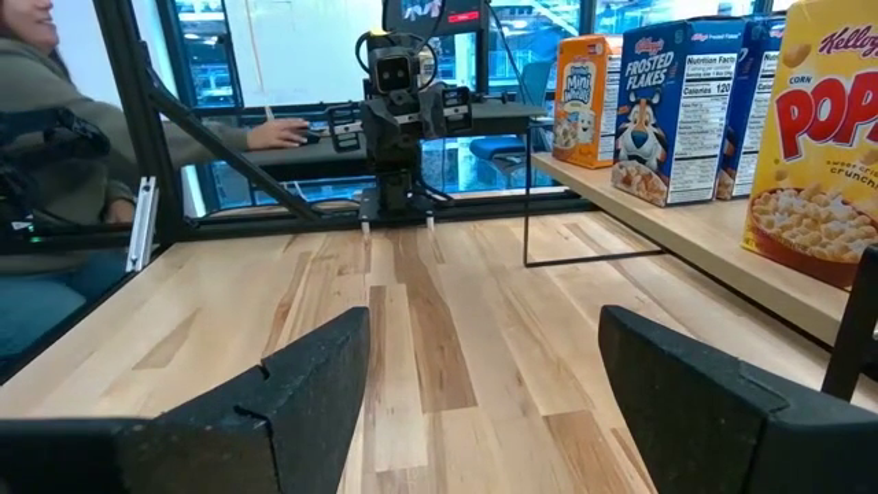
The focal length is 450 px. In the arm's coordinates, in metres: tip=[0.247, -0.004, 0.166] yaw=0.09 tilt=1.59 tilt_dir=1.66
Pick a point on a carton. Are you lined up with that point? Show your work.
Carton: at (763, 32)
Going straight down, the gripper lands: below the image
Offset right in the image ≈ 0.197 m
Offset up in the image ≈ 0.220 m
Image right, in the arm's axes = (cos(yaw), sin(yaw)) = (cos(0.09), sin(0.09)) = (0.996, 0.090)
Image up, in the arm's axes = (-sin(yaw), cos(yaw)) = (-0.090, 0.996)
Move = offset right × image right + offset up × image up = 0.197 × (0.996, 0.090) + 0.220 × (-0.090, 0.996) = (0.176, 0.237) m
Goal = tip + move = (0.247, -0.004) + (0.176, 0.237) = (0.423, 0.233) m
Length of the move = √(0.176² + 0.237²) = 0.295 m
Lined up (within 0.02 m)? 0.295 ≥ 0.02, so no
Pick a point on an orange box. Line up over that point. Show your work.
Orange box: at (580, 148)
Going straight down, the gripper lands: below the image
Offset right in the image ≈ 0.125 m
Offset up in the image ≈ 0.365 m
Image right, in the arm's axes = (cos(yaw), sin(yaw)) = (cos(0.09), sin(0.09)) = (0.996, 0.090)
Image up, in the arm's axes = (-sin(yaw), cos(yaw)) = (-0.090, 0.996)
Move = offset right × image right + offset up × image up = 0.125 × (0.996, 0.090) + 0.365 × (-0.090, 0.996) = (0.092, 0.375) m
Goal = tip + move = (0.247, -0.004) + (0.092, 0.375) = (0.339, 0.371) m
Length of the move = √(0.092² + 0.375²) = 0.386 m
Already lined up (within 0.02 m)? 0.386 ≥ 0.02, so no
